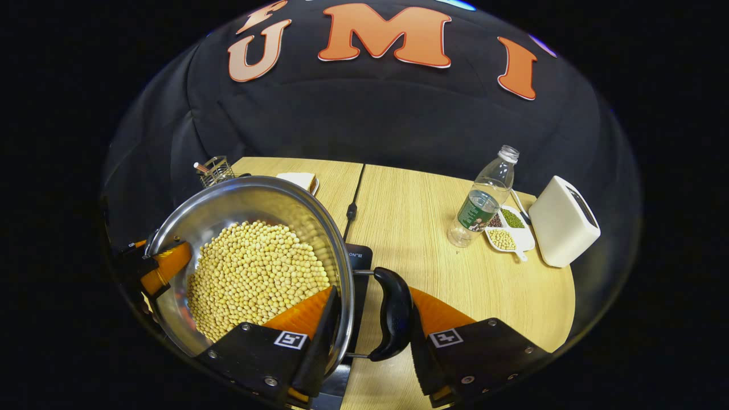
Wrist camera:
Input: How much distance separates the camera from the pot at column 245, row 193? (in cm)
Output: About 17cm from the camera.
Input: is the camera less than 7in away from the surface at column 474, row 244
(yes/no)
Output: No
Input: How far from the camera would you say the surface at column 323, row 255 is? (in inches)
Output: Depth: 7in.
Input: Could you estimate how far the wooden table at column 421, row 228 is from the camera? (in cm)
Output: The wooden table at column 421, row 228 sits about 36cm away.
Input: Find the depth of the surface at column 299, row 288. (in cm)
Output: I'd estimate 15cm.
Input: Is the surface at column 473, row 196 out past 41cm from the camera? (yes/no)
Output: No
